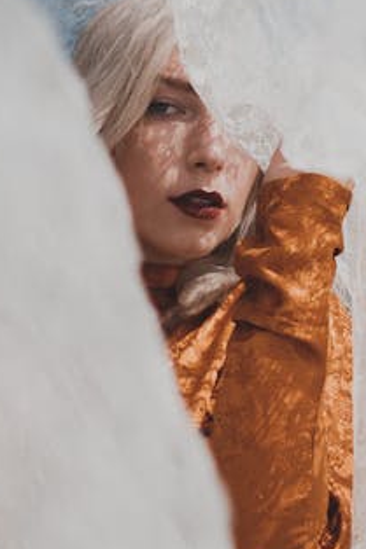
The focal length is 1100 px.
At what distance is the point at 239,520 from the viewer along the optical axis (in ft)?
3.29

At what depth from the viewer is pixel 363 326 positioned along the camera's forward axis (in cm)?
112

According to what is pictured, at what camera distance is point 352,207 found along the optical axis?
1.17 metres

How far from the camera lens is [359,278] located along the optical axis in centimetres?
115

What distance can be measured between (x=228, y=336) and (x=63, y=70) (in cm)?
46

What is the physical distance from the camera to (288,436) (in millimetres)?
1028

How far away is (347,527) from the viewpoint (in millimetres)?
1142

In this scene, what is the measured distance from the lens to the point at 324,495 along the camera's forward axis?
1.04 meters

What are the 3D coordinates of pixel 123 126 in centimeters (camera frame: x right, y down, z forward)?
(-7, -16, 124)

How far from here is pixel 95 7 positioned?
4.04 feet

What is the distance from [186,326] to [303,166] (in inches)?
12.1

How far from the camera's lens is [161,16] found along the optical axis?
4.10ft

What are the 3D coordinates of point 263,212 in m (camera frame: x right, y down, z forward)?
(0.08, -0.06, 1.11)

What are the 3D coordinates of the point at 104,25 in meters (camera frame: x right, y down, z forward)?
(-0.09, -0.27, 1.25)
